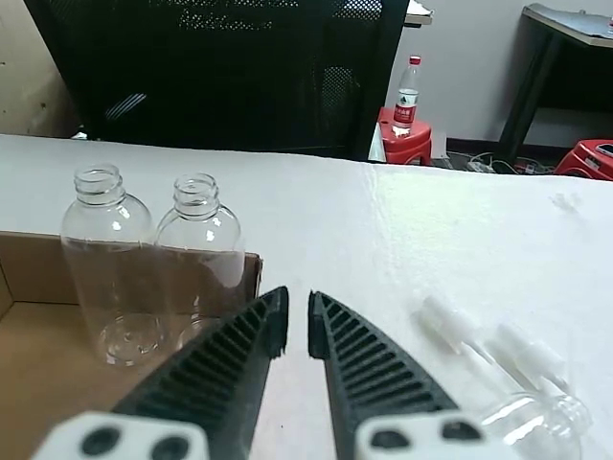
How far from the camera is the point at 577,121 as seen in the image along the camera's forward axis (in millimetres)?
1857

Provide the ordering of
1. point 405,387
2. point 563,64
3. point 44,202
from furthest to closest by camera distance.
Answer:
1. point 563,64
2. point 44,202
3. point 405,387

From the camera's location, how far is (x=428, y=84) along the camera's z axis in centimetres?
186.7

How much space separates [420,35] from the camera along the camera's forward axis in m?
1.755

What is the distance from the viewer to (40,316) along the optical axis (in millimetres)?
318

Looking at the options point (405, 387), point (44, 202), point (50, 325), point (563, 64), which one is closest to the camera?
point (405, 387)

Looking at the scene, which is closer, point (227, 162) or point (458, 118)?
point (227, 162)

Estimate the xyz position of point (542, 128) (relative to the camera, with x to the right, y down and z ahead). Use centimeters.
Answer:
(104.6, -41.4, 188.9)

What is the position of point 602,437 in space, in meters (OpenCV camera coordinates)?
(0.191, 0.135, 0.272)

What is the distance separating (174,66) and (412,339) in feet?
1.783

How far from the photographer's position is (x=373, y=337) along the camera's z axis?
10.5 centimetres

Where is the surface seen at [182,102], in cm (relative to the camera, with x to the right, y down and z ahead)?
(-19.1, -19.6, 69.7)

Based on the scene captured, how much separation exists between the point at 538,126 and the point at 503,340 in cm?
185.8

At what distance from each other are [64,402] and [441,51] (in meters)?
1.864

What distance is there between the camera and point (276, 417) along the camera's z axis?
0.269 m

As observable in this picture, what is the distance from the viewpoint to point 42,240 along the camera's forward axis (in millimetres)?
297

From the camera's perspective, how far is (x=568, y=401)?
291 mm

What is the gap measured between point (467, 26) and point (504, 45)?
173 millimetres

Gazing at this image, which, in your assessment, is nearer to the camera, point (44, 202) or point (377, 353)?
point (377, 353)

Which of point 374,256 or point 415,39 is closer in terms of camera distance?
point 374,256

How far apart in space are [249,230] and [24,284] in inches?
7.39

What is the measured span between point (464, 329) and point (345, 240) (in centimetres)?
13.9

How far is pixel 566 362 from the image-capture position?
0.321 meters
